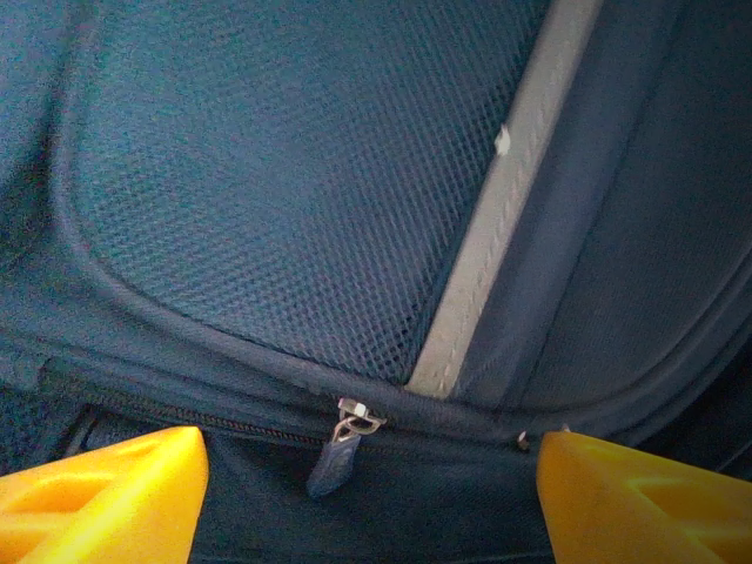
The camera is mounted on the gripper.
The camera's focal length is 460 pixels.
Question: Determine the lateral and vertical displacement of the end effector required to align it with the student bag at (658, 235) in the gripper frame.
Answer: 2.8 inches right; 1.3 inches up

